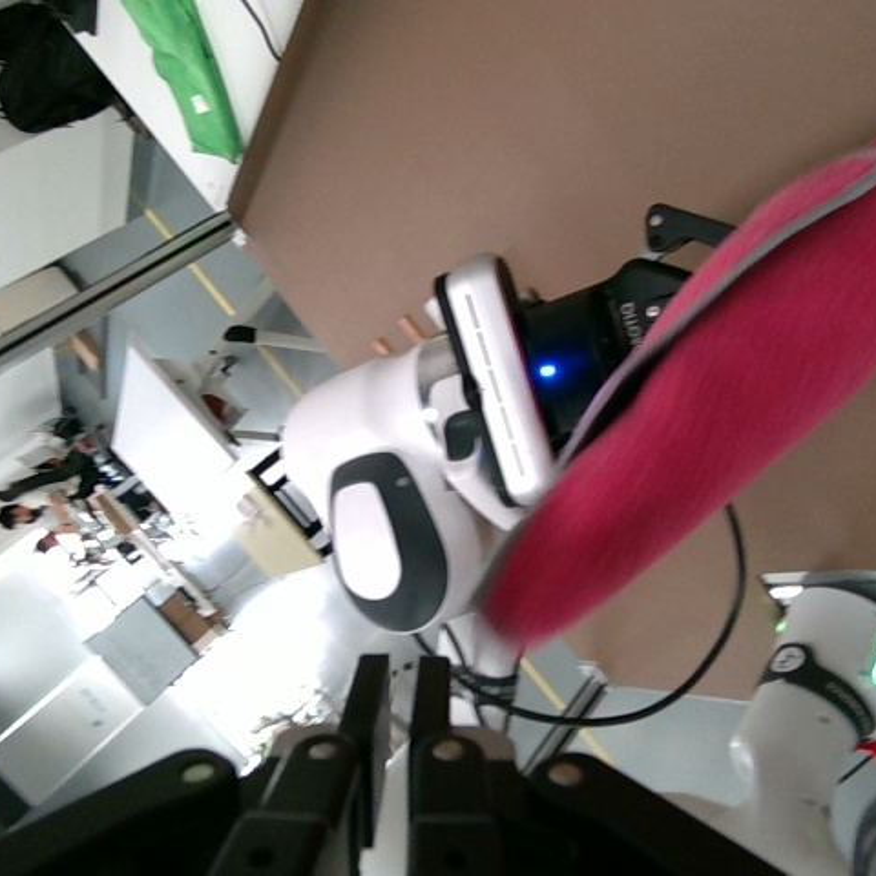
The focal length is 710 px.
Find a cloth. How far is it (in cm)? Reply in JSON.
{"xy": [842, 265], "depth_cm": 28.3}
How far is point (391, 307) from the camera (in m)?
1.129
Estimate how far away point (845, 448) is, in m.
0.730
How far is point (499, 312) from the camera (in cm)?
34.4
